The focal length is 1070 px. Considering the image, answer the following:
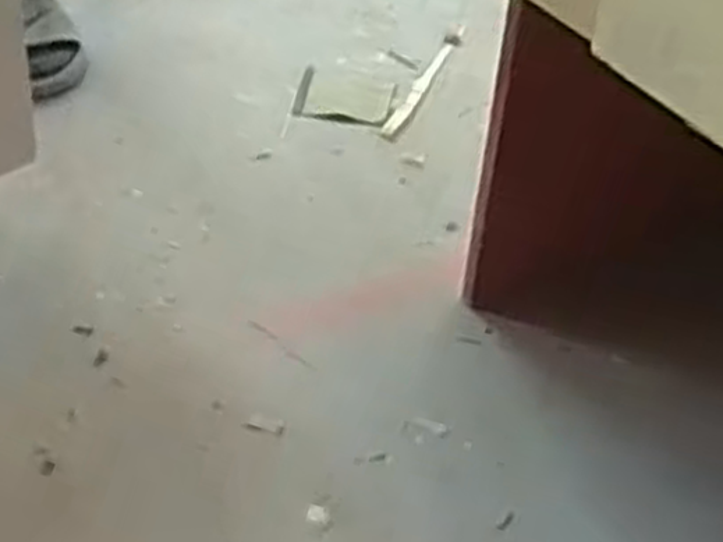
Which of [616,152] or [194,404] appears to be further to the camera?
[616,152]

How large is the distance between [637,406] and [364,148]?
476mm

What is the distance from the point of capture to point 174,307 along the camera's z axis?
110.4cm

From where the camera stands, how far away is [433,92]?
1.459 metres

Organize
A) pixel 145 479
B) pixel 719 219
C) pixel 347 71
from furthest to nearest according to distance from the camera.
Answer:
pixel 347 71 > pixel 719 219 > pixel 145 479

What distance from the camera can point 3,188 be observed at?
1.215m

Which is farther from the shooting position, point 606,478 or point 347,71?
point 347,71

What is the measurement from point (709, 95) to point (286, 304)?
24.02 inches

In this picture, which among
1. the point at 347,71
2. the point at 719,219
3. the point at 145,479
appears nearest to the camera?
the point at 145,479

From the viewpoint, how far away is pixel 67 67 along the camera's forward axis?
1391mm

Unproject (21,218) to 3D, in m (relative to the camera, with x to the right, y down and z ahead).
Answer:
(-0.389, -0.060, 1.184)

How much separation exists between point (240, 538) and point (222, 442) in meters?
0.107

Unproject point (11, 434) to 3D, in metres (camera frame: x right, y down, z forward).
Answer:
(-0.324, 0.151, 0.959)

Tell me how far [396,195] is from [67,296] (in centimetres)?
40.8

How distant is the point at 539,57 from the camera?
1110 mm

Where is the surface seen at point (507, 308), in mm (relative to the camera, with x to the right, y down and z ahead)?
(147, 39, 1120)

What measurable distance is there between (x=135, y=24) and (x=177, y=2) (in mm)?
105

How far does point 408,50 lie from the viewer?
1.528 metres

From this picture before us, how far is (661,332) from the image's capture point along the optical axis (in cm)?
108.2

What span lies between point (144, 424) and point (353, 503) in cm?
20.9

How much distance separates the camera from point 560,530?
0.935 metres

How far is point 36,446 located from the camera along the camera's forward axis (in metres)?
0.952

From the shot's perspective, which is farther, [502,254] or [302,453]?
[502,254]
